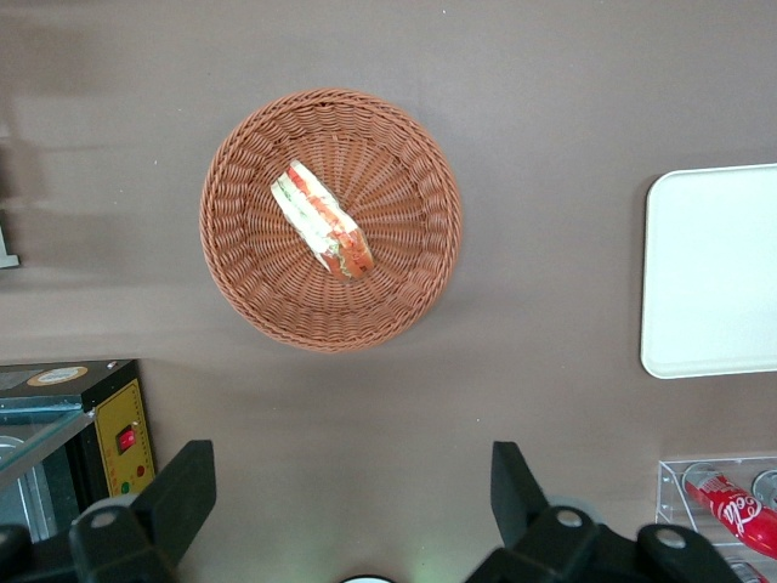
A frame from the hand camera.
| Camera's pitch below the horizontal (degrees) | 78 degrees |
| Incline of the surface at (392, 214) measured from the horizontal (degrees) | 2 degrees |
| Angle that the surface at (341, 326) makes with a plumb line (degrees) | 35 degrees |
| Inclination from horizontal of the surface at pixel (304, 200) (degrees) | 47 degrees |
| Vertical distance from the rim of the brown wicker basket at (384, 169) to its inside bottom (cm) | 4.5 centimetres |
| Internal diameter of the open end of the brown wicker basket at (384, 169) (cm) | 27.4 centimetres |
